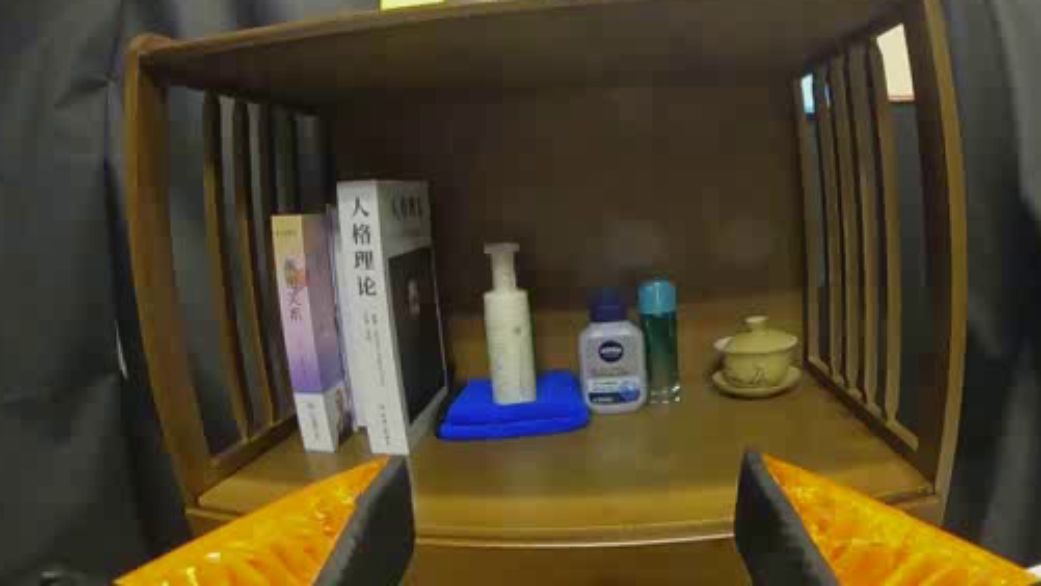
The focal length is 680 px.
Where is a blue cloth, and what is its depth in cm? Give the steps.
Location: (555, 412)
Opposite edges: (445, 415), (583, 397)
Apparent span = √((583 - 445)² + (415 - 397)²) = 139 px
Actual span ≈ 12.6 cm
Distance from the camera = focal length · actual span / apparent span = 680 · 12.6 / 139 = 61.6 cm
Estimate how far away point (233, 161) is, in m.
0.539
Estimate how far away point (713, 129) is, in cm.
72.6
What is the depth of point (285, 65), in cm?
47.5
